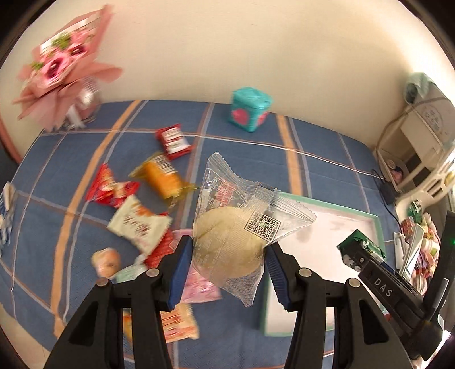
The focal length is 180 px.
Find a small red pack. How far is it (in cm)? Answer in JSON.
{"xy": [173, 139], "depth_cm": 32.5}
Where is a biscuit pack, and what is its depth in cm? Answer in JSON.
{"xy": [358, 236], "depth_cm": 16.0}
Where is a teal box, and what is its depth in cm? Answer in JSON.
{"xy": [249, 112], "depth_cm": 35.9}
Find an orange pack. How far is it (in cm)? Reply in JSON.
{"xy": [162, 176], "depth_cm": 26.3}
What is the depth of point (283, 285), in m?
0.071
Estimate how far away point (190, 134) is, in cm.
37.0
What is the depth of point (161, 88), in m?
0.439
